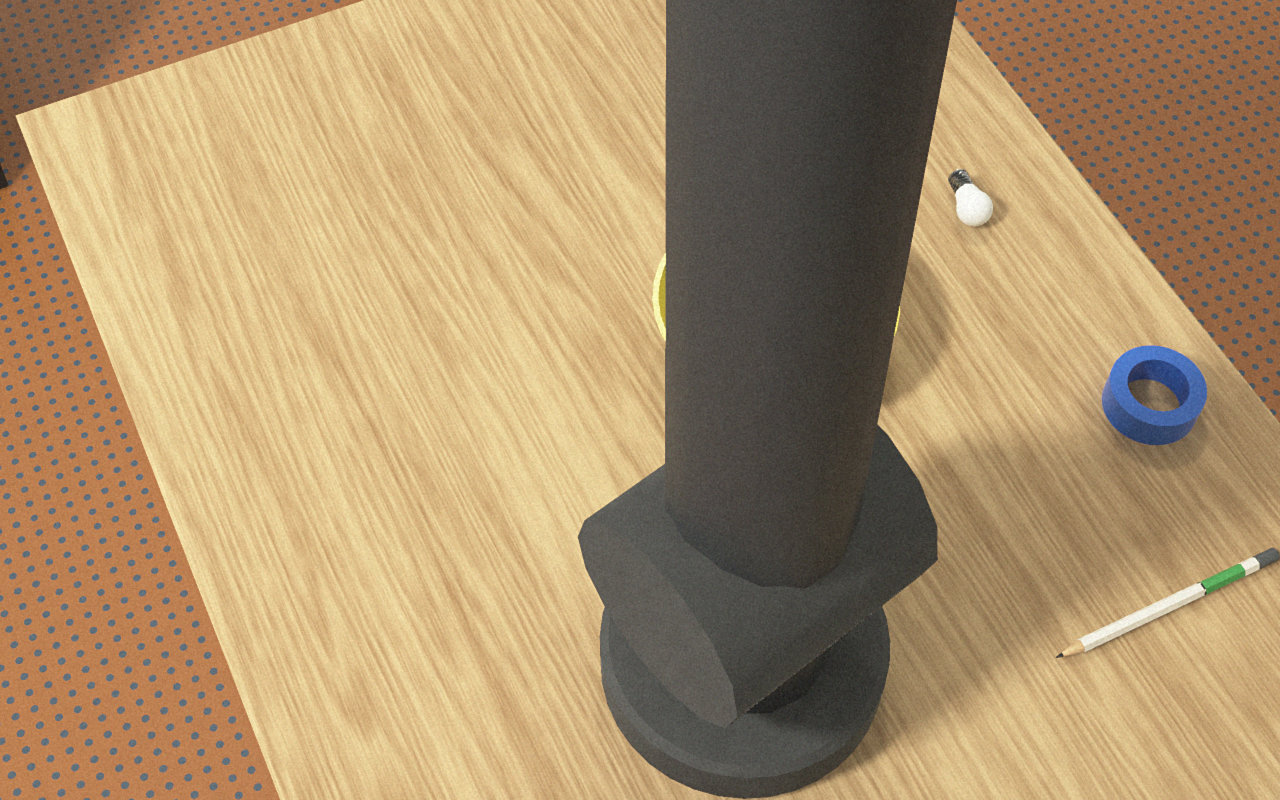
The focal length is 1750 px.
Query: If I'm looking through this camera, how far away is the pencil located at x=1172, y=602?
A) 54 in
B) 34 in
Result: B
Query: From where the camera sits, does the spot at x=790, y=601 lie nearer than the bulb located at x=970, y=199?
A) No
B) Yes
Result: B
Query: In terms of distance from the camera, by what margin does the spot at x=116, y=545 exceed the spot at x=64, y=101?
A) 25 in
B) 48 in
Result: A
Query: depth from camera for the spot at x=882, y=261
A) 10 in
B) 14 in
C) 7 in
D) 21 in
Result: D
